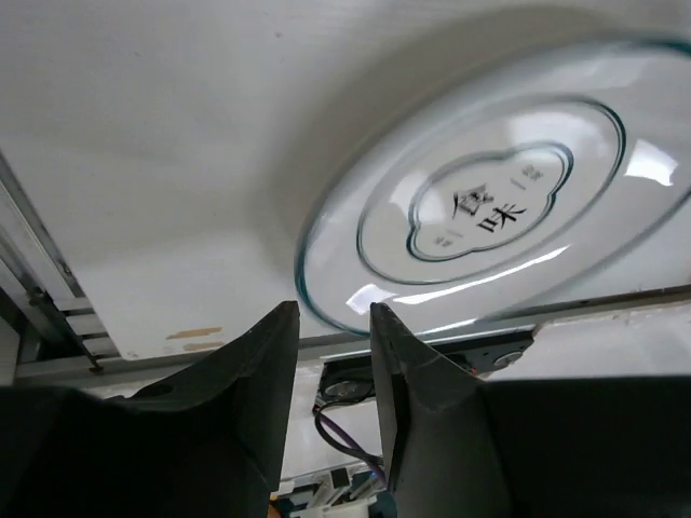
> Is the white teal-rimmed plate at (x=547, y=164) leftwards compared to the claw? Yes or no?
No.
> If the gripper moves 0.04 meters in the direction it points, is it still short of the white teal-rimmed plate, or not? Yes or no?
Yes.
